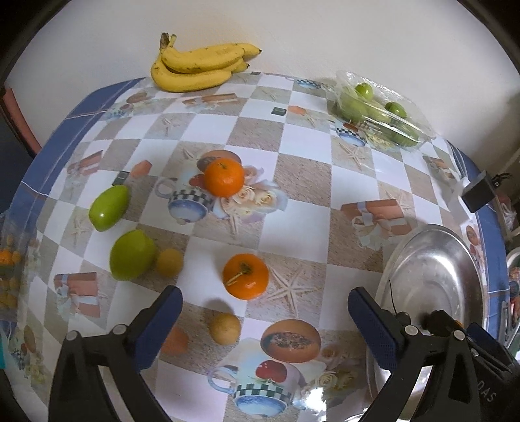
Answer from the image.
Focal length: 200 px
Operator: For someone opposite the camera, to bring the green fruit at 109,207 closer to the orange at 224,173, should I say move it to your right or left?
Robot: left
Operator: Would light from a torch held at the green fruit at 109,207 have to travel left or right across the picture to reach the orange at 224,173?
Robot: right
